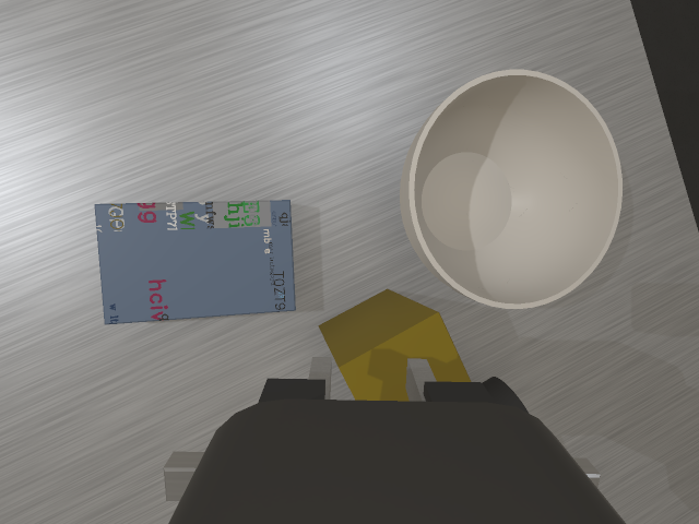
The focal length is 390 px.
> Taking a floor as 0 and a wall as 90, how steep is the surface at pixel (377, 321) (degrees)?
90
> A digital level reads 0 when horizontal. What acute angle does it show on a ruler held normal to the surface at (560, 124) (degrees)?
14
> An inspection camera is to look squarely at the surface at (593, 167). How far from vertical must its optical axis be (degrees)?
82
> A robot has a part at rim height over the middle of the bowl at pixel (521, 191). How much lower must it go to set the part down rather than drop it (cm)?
5.5
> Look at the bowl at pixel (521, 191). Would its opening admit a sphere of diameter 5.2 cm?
yes
